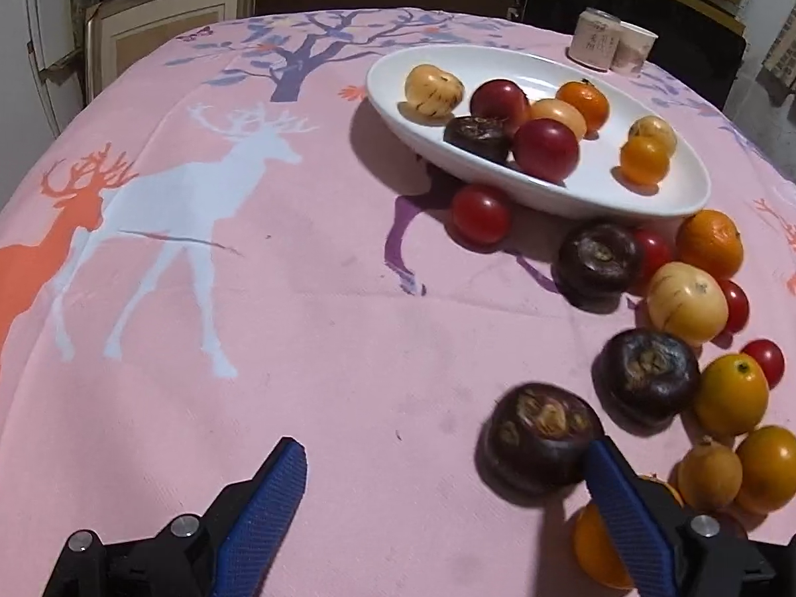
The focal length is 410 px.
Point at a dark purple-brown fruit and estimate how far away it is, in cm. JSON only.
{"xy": [537, 436], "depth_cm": 12.0}
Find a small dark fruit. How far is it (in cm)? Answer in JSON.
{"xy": [482, 137], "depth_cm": 20.5}
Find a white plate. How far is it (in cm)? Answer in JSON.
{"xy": [681, 188], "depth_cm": 24.4}
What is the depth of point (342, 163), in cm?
22.1
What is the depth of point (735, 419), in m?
0.134
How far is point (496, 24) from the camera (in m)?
0.513
